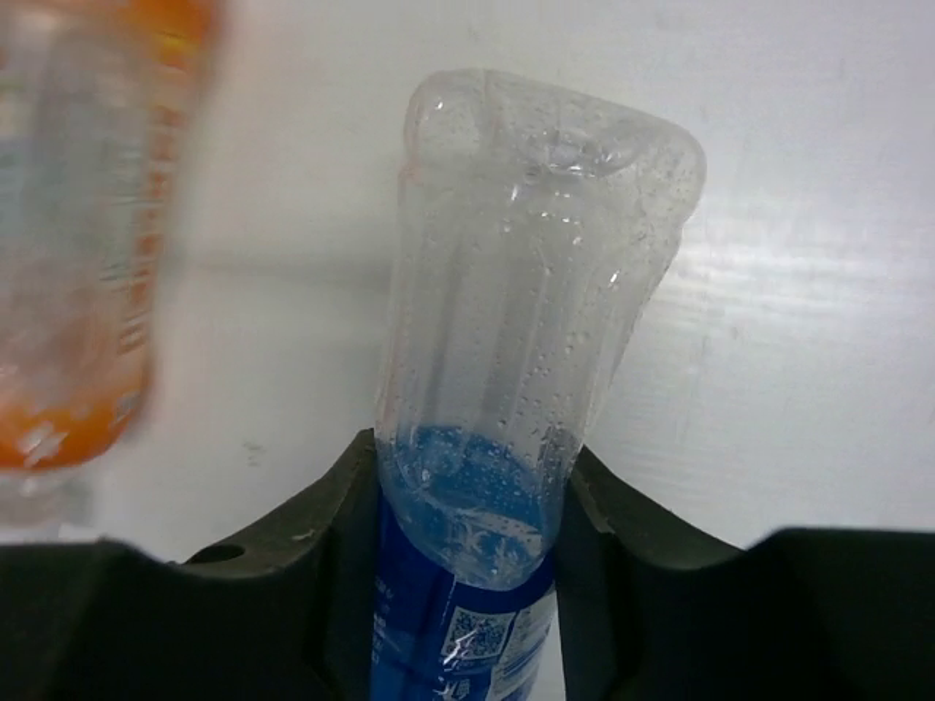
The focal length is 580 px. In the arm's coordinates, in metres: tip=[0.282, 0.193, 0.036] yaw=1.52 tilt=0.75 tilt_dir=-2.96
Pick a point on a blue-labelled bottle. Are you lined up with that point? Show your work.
Blue-labelled bottle: pixel (547, 197)
Going straight down, the gripper lands at: (466, 444)
Gap right in the image ≈ 0.018 m
Gap up in the image ≈ 0.065 m
Image right, in the arm's axes = (cos(yaw), sin(yaw)) = (cos(1.52), sin(1.52)) = (0.051, 0.999)
Image up, in the arm's axes = (-sin(yaw), cos(yaw)) = (-0.999, 0.051)
Move = gap right × image right + gap up × image up = 0.018 × (0.051, 0.999) + 0.065 × (-0.999, 0.051) = (-0.064, 0.021) m
New position = tip + move = (0.282, 0.193) + (-0.064, 0.021) = (0.218, 0.214) m
Distance to move = √((-0.064)² + 0.021²) = 0.067 m
Lined up (within 0.02 m)? 0.067 ≥ 0.02, so no
